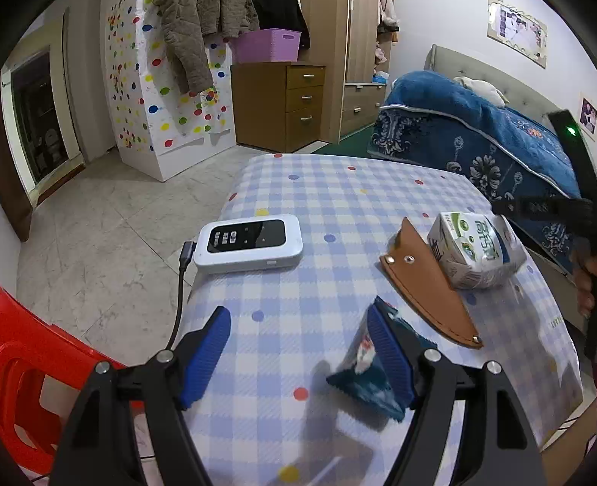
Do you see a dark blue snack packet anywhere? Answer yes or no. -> Yes.
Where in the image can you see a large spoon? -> Not in the image.
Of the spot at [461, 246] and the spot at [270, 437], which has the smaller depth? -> The spot at [270, 437].
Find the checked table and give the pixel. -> [337, 193]
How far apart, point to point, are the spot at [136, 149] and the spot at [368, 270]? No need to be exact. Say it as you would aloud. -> One hundred sixty-one centimetres.
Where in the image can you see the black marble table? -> Not in frame.
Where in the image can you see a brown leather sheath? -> [428, 291]
